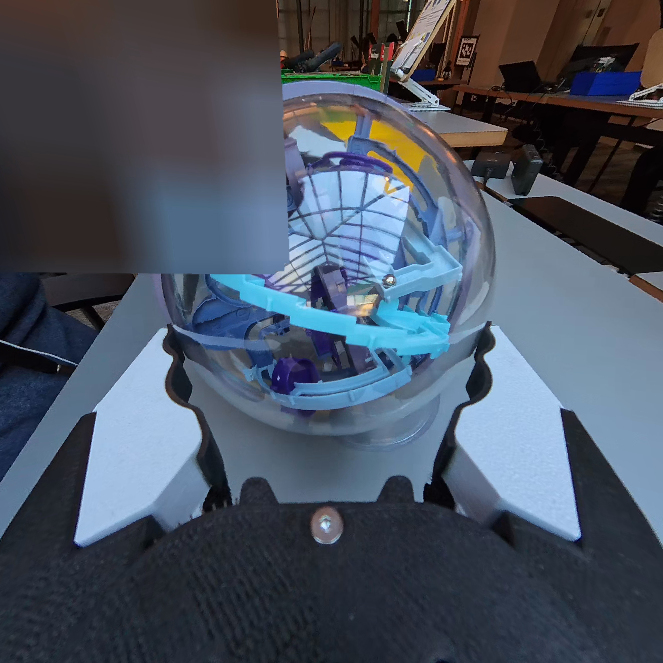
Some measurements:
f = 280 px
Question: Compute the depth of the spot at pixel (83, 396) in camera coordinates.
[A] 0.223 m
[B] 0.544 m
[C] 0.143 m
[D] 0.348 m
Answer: [A]

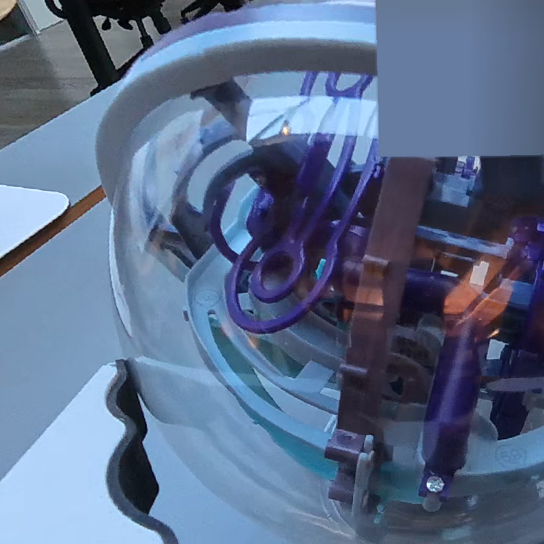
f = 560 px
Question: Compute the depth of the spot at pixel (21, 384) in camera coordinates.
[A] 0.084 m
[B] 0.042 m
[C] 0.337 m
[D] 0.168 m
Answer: [C]

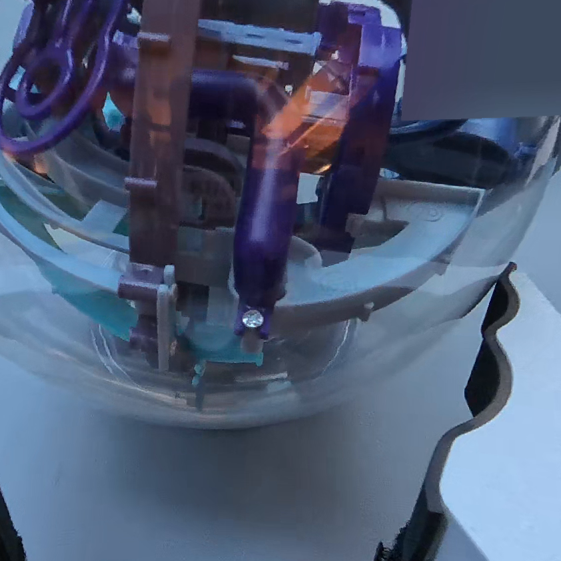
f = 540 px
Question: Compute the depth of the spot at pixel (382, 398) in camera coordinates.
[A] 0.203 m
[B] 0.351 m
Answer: [A]

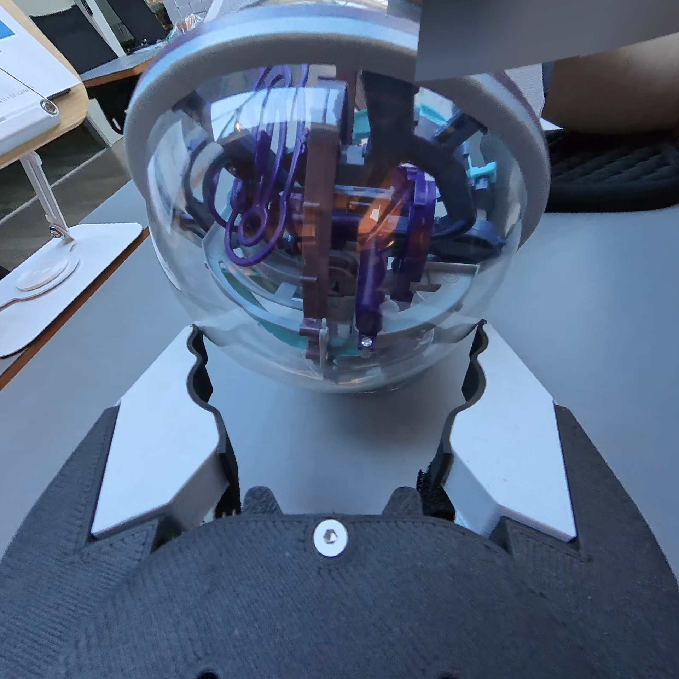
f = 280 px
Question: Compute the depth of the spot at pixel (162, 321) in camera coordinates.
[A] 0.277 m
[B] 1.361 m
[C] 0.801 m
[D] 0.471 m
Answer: [A]

